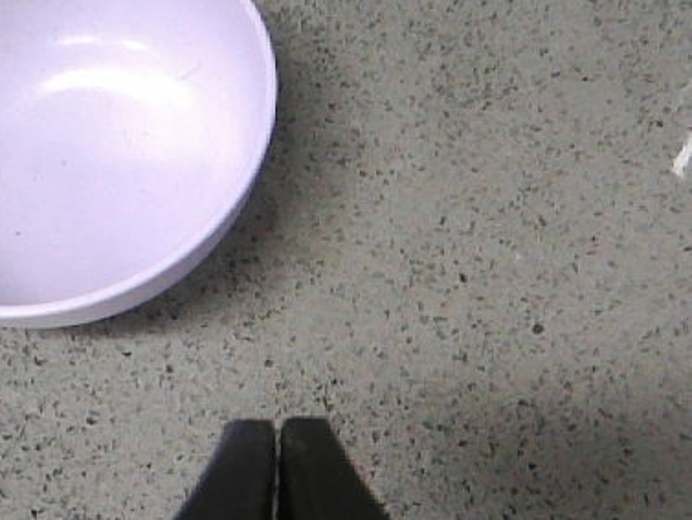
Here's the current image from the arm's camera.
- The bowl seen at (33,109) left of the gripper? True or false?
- True
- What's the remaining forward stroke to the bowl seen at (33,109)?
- 0.202 meters
